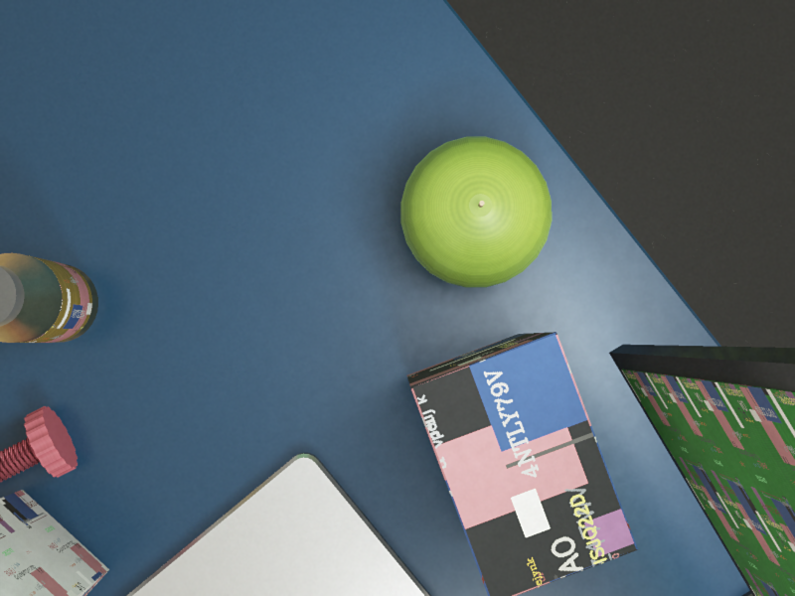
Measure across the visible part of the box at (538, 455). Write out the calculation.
Real size ≈ 6.7 cm
Edge pixels: (449, 489), (594, 435)
Size in the image = √((594 − 449)² + (489 − 435)²) = 155 px
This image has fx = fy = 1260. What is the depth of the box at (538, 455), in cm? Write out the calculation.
Depth = focal length × real size ÷ size in the image = 1260 × 6.7 ÷ 155 = 54.5 cm
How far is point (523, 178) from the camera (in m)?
0.66
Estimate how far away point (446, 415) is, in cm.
54.9
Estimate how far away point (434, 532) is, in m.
0.72
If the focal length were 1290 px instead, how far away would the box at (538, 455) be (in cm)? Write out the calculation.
Depth = focal length × real size ÷ size in the image = 1290 × 6.7 ÷ 155 = 55.8 cm
